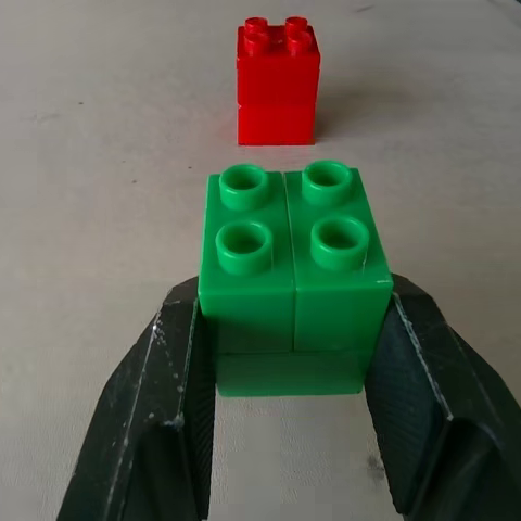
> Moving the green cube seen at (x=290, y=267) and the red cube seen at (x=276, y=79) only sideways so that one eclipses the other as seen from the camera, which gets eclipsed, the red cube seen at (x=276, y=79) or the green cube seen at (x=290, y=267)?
the red cube
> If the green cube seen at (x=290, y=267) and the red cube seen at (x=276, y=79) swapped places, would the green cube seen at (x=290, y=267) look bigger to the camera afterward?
no
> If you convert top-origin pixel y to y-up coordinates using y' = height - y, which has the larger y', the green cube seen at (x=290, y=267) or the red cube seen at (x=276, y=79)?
the red cube
